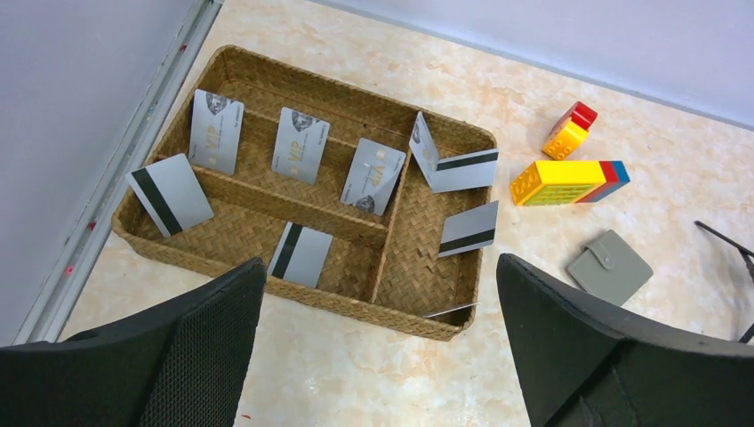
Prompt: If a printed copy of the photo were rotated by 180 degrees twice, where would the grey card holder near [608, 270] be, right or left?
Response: right

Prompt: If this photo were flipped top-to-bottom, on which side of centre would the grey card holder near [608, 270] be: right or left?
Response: right

